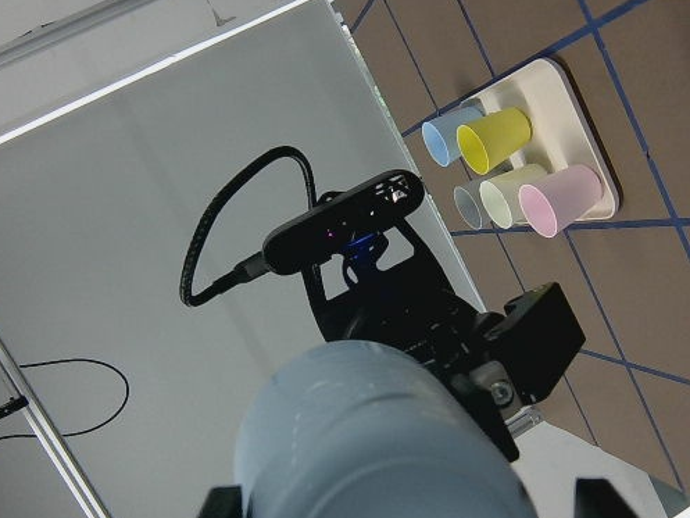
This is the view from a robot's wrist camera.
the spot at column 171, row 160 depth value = 2.34 meters
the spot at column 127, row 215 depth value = 2.33 meters
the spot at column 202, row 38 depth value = 2.32 meters
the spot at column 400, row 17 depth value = 1.11 meters
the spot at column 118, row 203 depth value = 2.32 meters
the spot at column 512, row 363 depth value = 0.23 meters
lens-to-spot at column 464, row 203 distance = 1.10 meters
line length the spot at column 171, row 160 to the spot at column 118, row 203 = 0.24 meters
